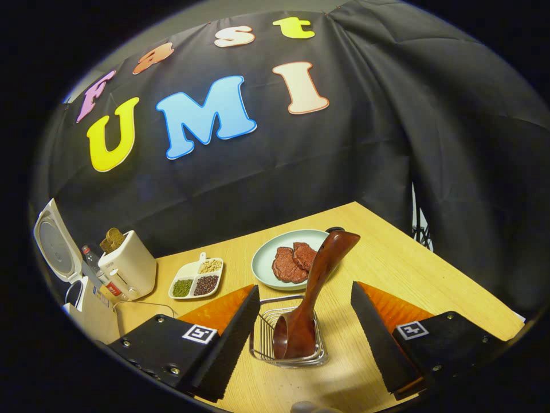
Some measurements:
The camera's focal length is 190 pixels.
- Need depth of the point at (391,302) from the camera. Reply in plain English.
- Depth: 8.8 centimetres.
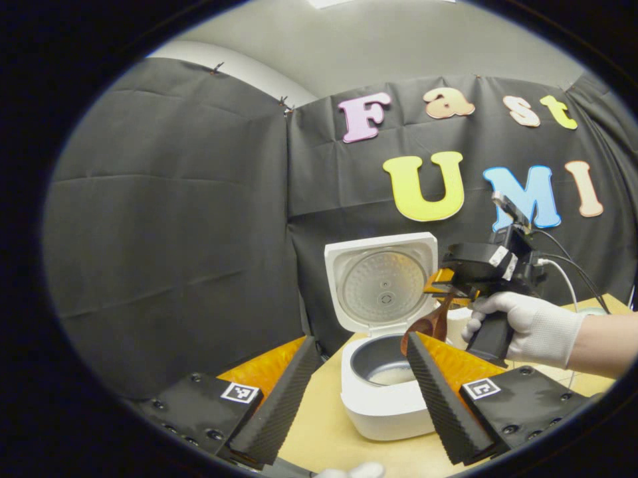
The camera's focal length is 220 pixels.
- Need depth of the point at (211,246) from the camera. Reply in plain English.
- Depth: 74.6 centimetres.
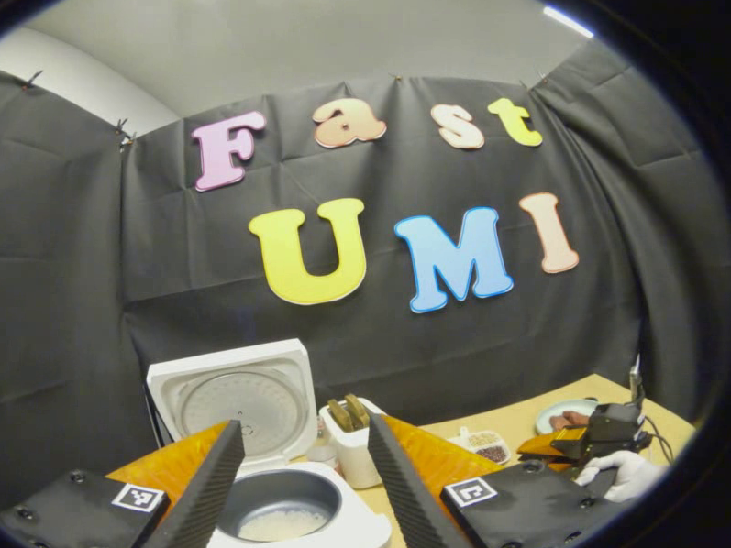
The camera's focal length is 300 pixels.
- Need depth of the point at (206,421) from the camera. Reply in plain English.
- Depth: 36.6 centimetres.
